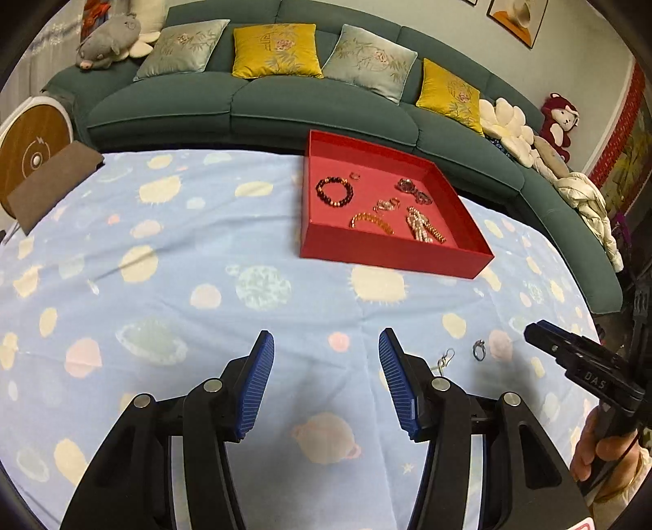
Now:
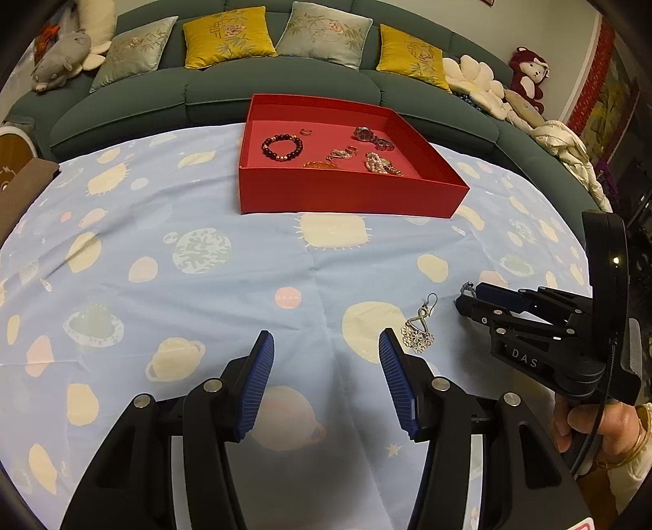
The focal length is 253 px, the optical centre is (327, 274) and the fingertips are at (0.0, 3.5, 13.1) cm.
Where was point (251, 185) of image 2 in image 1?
[314, 237]
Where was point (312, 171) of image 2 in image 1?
[369, 233]
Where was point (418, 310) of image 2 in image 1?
[438, 361]
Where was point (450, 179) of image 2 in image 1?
[479, 246]
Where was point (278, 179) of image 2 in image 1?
[341, 238]
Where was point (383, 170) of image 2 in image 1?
[422, 228]
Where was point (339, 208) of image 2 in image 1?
[384, 263]
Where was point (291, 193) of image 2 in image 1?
[346, 248]
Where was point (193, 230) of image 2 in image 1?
[254, 266]
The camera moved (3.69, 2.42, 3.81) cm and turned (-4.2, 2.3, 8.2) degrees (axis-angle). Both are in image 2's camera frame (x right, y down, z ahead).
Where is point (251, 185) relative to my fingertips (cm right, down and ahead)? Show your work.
In image 1: (314, 237)
Lens distortion: too large to triangulate
Depth by eye ~ 19.4 cm
Right of the camera ~ -6.3 cm
Down from the camera ~ -7.3 cm
From the fingertips = (right, down, depth) - fingertips = (-6.3, -7.3, 19.4) - (0.0, 3.5, 13.1) = (-6.3, -10.8, 6.3) cm
Between the fingers? no
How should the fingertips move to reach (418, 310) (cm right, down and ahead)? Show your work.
In image 1: (438, 361)
Lens distortion: too large to triangulate
Depth by eye ~ 19.3 cm
Right of the camera ~ 7.4 cm
Down from the camera ~ 2.9 cm
From the fingertips = (right, down, depth) - fingertips = (7.4, 2.9, 19.3) - (0.0, 3.5, 13.1) = (7.4, -0.6, 6.2) cm
Between the fingers? no
